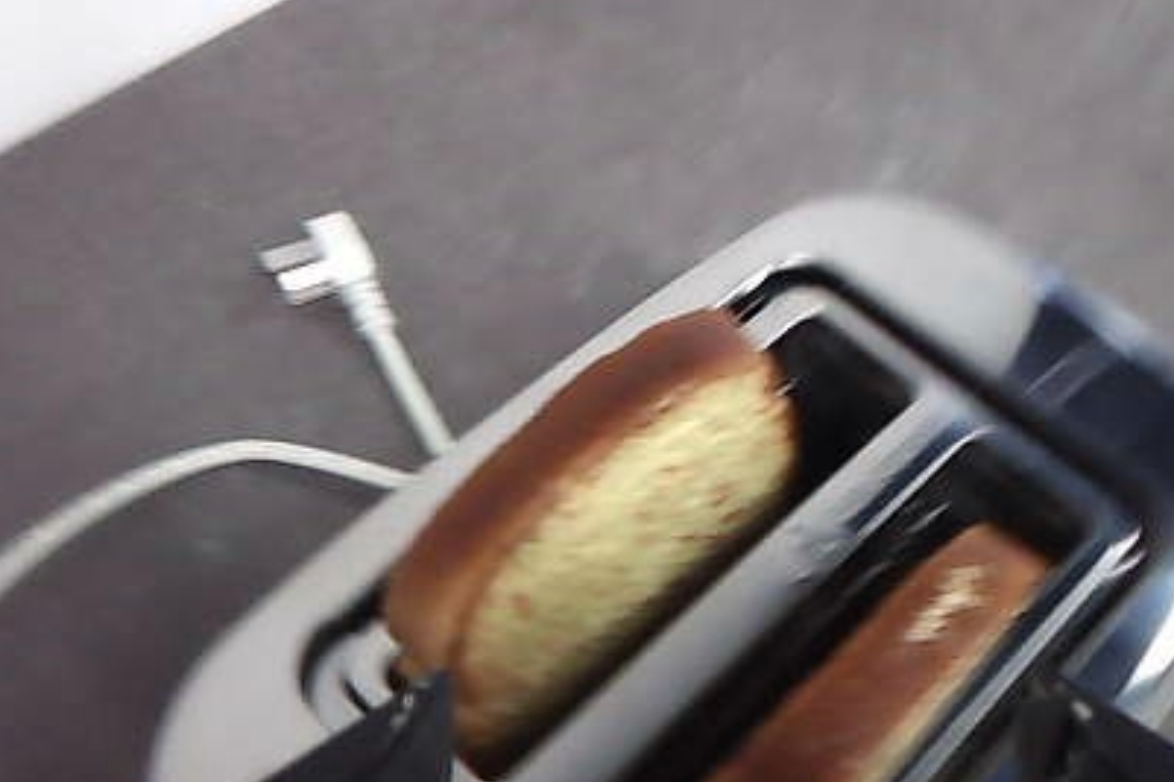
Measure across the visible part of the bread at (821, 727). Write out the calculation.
Actual size: about 2.6 cm
Edges: (784, 698), (887, 780)
Size in the image = sqrt((887 - 784)^2 + (780 - 698)^2) = 132 px
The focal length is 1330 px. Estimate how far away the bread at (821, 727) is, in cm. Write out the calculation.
Depth = focal length * actual size / size in the image = 1330 * 2.6 / 132 = 26.2 cm
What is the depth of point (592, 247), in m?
0.588
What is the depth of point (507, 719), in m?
0.284
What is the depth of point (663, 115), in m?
0.634
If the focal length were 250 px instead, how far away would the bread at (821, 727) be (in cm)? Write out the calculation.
Depth = focal length * actual size / size in the image = 250 * 2.6 / 132 = 4.9 cm
